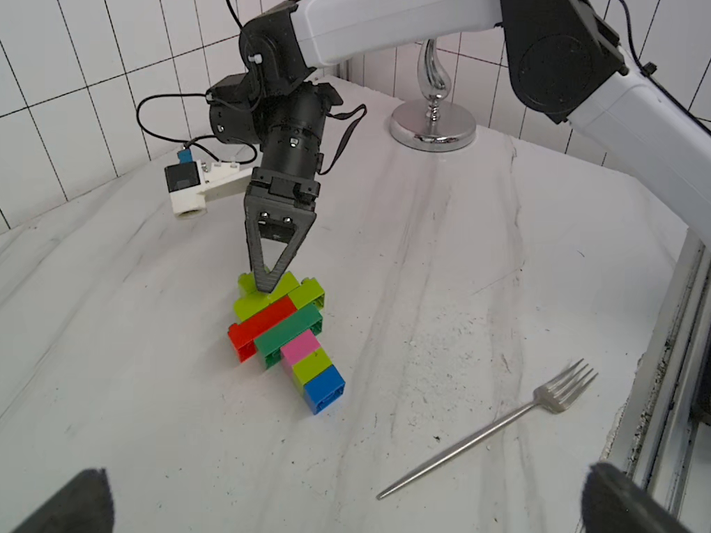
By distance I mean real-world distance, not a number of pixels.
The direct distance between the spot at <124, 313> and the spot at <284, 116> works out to 25.1 centimetres.
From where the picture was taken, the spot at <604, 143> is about 36.8 centimetres away.
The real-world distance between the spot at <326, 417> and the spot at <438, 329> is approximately 14.5 centimetres.
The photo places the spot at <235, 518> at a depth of 36.0 centimetres.
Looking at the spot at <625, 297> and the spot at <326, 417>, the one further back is the spot at <625, 297>.
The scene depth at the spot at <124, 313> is 47.9 centimetres.
